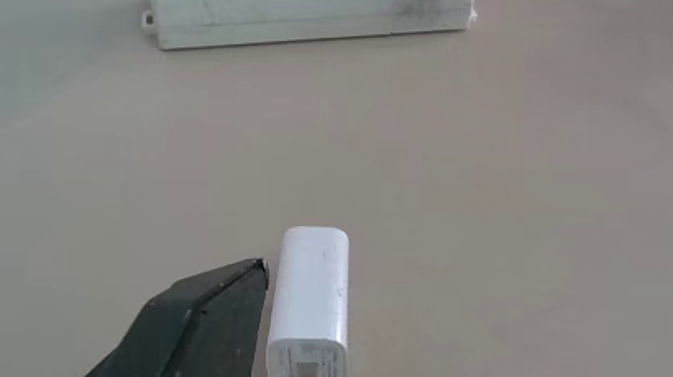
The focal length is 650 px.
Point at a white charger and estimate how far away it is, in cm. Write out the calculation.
Position in the image: (307, 346)
Edges: (270, 328), (347, 329)
Span in the image = √((347 − 270)² + (329 − 328)²) = 77 px
Physical span ≈ 2.3 cm
Depth = focal length × physical span ÷ span in the image = 650 × 2.3 ÷ 77 = 19.4 cm
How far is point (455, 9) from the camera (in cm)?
36.7
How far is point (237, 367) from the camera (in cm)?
9.0
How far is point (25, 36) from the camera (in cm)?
34.6
